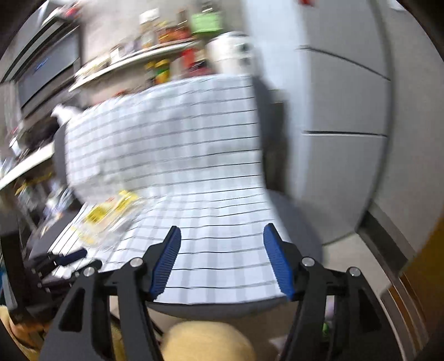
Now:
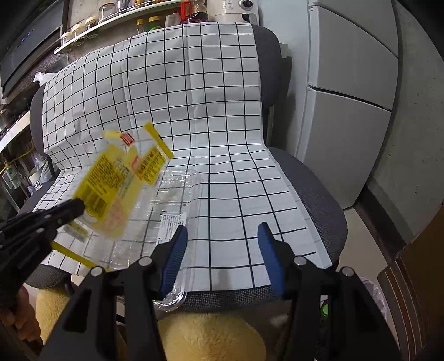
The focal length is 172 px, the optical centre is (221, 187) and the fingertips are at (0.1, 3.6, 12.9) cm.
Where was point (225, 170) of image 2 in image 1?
[227, 213]
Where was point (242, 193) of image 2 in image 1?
[239, 233]
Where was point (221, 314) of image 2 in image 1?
[215, 323]
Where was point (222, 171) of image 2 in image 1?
[224, 215]
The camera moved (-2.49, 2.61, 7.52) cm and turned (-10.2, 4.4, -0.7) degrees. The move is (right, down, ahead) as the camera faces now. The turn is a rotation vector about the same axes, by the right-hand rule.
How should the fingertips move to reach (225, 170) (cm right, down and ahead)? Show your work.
In image 1: (227, 213)
Lens distortion: too large to triangulate
Estimated depth ≈ 33.9 cm
Right of the camera = (x - centre x) * depth / focal length = (225 - 221) * 33.9 / 172 = 0.8 cm
Down from the camera = (y - centre y) * depth / focal length = (170 - 187) * 33.9 / 172 = -3.4 cm
From the fingertips = (right, down, depth) - fingertips = (0.8, -3.4, 33.9) - (0.1, 3.6, 12.9) = (0.7, -7.0, 21.0) cm
Would closing now pinch that exact spot? no
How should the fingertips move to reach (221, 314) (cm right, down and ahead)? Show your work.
In image 1: (215, 323)
Lens distortion: too large to triangulate
Estimated depth ≈ 16.7 cm
Right of the camera ≈ 0.0 cm
Down from the camera ≈ 15.5 cm
From the fingertips = (right, down, depth) - fingertips = (0.0, 15.5, 16.7) - (0.1, 3.6, 12.9) = (-0.1, 11.9, 3.8) cm
Would closing now pinch that exact spot? no
